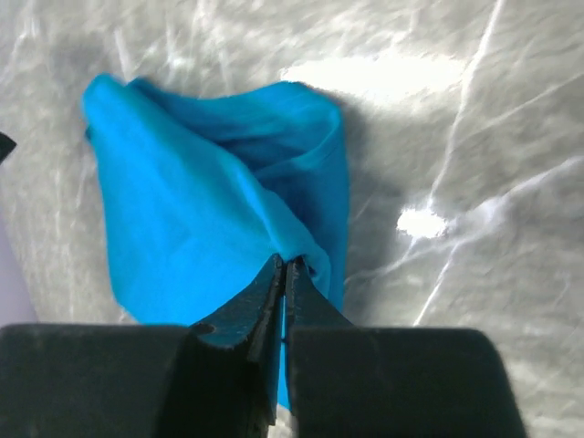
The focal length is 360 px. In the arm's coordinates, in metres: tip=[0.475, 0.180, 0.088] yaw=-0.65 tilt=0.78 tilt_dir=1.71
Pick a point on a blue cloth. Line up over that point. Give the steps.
Blue cloth: pixel (258, 151)
Spot straight below the gripper: (362, 214)
Offset right in the picture ≈ -0.062 m
Offset up in the picture ≈ 0.032 m
Picture right, in the arm's axes = (cos(yaw), sin(yaw)) = (cos(-0.65), sin(-0.65)) = (0.796, -0.605)
Picture up, in the arm's axes = (-sin(yaw), cos(yaw)) = (0.605, 0.796)
Move = offset right · picture right + offset up · picture up = -0.062 · (0.796, -0.605) + 0.032 · (0.605, 0.796) = (-0.030, 0.063) m
Goal = tip + move = (0.475, 0.180) + (-0.030, 0.063) = (0.445, 0.243) m
Length of the move = √((-0.030)² + 0.063²) = 0.070 m
Lined up to begin with (within 0.02 m)? 0.070 ≥ 0.02, so no
